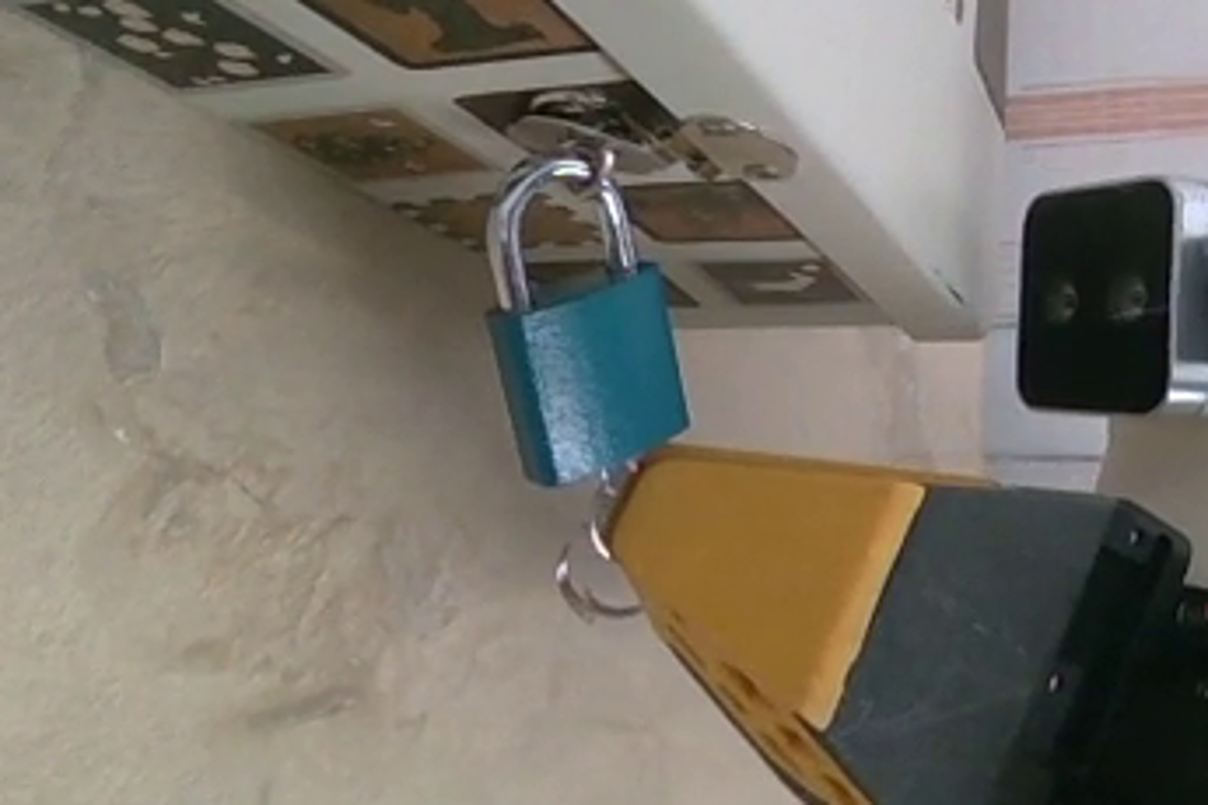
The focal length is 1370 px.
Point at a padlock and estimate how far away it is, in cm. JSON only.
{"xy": [593, 376], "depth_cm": 18.1}
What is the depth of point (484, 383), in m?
0.25
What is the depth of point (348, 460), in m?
0.21
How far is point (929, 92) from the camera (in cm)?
22.0
